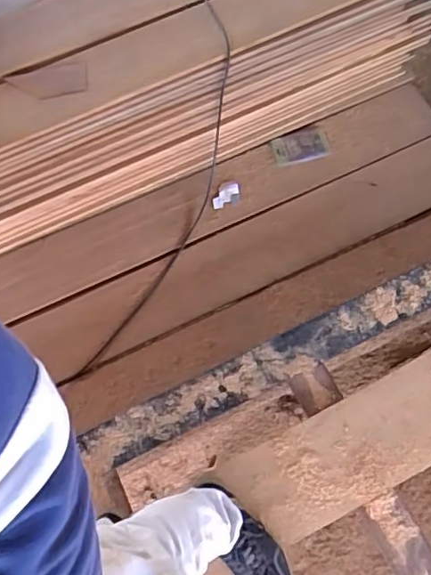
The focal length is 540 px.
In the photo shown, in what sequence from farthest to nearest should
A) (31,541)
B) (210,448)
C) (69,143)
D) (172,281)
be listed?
(210,448)
(172,281)
(69,143)
(31,541)

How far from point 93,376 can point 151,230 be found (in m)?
0.417

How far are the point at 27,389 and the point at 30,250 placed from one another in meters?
1.288

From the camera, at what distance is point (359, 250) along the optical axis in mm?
1438

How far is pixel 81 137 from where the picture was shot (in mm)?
1277

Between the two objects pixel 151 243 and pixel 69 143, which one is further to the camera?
pixel 151 243

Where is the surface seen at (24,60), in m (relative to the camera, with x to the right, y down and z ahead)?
(-0.475, -0.562, 1.301)

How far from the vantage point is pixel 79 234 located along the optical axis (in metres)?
1.484

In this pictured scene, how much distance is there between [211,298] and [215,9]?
0.752m

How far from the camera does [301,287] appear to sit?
4.648ft

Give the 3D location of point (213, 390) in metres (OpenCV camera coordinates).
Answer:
(-0.005, 0.229, 1.233)

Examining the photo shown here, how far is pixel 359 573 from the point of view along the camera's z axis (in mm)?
1907

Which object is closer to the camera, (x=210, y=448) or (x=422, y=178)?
(x=422, y=178)

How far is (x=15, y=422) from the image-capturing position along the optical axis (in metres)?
0.263

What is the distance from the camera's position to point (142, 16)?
51.74 inches

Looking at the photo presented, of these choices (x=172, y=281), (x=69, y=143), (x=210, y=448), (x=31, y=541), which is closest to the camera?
(x=31, y=541)

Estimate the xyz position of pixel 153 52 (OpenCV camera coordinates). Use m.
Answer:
(-0.154, -0.583, 1.303)

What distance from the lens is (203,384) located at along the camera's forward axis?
123.6 centimetres

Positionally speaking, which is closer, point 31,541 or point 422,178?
point 31,541

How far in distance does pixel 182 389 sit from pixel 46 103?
2.472 ft

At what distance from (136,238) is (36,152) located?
349 millimetres

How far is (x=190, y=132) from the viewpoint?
55.40 inches

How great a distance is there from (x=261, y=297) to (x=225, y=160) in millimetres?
437
